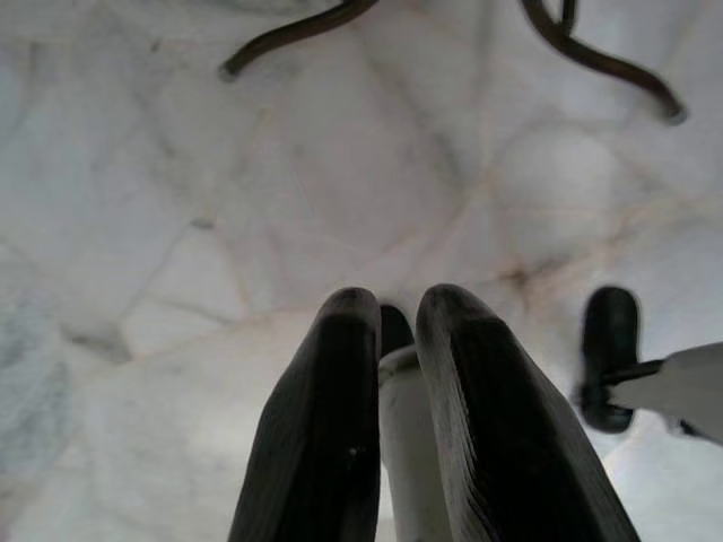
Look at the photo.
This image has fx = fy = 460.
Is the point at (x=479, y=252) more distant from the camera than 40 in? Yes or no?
no

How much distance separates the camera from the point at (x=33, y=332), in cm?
71.0

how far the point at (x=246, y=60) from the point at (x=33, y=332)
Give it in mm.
527

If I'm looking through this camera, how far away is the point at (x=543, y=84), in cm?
64.6

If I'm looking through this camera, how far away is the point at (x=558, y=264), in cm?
64.0

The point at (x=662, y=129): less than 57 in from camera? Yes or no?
yes

